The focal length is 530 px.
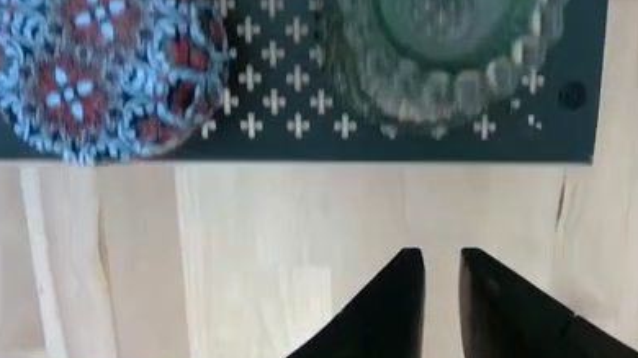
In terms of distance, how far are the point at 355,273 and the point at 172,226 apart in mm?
119

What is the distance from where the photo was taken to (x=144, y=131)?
0.150m

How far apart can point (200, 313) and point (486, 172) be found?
20.5 centimetres

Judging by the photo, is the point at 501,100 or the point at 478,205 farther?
the point at 478,205

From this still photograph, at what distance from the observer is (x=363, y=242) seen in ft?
1.099

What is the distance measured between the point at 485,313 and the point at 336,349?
0.029 metres

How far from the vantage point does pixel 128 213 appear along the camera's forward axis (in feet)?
1.139

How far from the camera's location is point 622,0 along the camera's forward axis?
288 mm

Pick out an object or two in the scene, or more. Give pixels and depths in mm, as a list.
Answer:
- holders (437, 0): 172 mm
- shelf (277, 43): 181 mm

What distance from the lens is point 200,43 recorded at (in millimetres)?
146

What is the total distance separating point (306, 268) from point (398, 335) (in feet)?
0.913

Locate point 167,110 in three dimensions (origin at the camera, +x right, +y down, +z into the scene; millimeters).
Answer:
(-40, -18, 148)

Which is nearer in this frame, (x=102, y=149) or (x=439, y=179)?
(x=102, y=149)

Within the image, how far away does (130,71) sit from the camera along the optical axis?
0.478 ft

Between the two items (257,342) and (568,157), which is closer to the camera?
(568,157)

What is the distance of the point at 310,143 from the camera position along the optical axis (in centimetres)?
18.7

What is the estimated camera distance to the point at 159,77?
14.6 centimetres

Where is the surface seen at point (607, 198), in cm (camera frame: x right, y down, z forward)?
(18.2, 1.2, 31.2)
